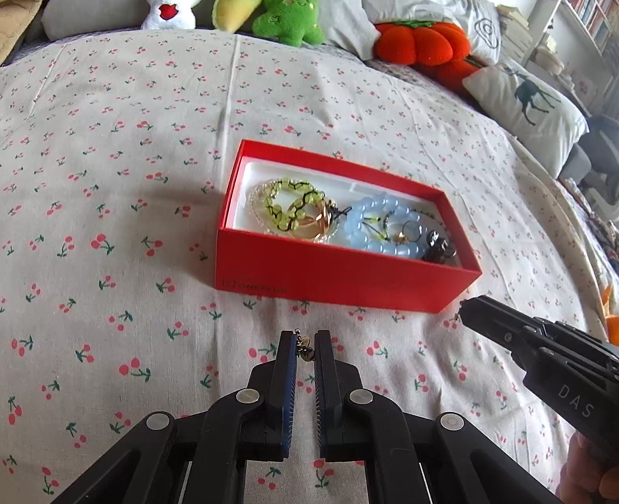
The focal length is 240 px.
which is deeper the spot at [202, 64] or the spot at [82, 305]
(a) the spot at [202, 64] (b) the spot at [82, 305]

a

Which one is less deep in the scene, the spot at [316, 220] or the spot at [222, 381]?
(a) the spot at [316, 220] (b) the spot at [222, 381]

b

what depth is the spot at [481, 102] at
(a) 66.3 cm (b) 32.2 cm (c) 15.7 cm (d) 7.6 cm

a

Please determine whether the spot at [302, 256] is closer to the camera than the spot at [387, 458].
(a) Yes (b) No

b

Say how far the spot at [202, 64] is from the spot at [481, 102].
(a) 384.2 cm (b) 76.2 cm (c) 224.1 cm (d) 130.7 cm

b

